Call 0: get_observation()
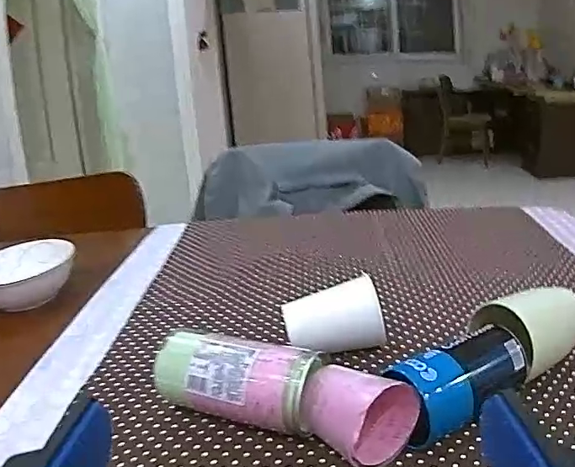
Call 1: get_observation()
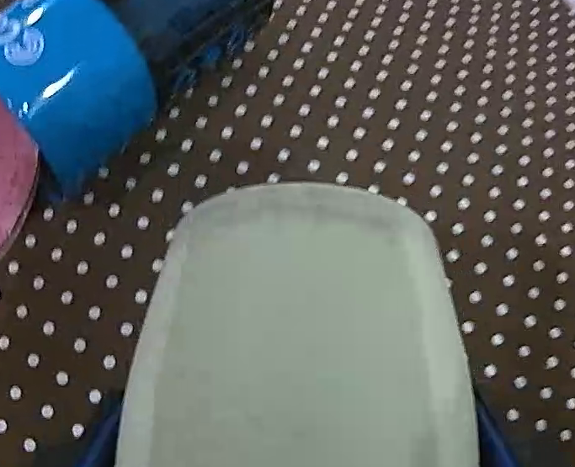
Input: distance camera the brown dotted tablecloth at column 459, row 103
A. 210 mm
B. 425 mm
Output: A
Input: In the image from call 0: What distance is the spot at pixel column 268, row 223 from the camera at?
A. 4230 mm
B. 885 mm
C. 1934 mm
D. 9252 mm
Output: B
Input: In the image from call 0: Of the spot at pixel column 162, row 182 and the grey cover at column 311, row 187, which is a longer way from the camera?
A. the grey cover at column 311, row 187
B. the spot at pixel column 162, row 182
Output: B
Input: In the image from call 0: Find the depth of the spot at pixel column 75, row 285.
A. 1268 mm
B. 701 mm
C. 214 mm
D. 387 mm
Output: B
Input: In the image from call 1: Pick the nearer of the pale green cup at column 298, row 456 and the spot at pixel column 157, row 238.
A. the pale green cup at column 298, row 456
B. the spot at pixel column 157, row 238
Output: A
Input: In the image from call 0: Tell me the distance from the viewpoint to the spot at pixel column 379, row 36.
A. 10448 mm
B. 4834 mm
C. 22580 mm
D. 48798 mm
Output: B
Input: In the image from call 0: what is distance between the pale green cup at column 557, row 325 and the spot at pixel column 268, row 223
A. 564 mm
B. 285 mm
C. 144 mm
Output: A
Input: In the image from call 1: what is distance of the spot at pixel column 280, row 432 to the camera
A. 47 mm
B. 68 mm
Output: B
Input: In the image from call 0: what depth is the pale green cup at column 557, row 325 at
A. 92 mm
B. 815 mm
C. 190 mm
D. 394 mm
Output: D
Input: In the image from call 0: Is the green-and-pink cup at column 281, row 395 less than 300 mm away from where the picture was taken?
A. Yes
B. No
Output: B
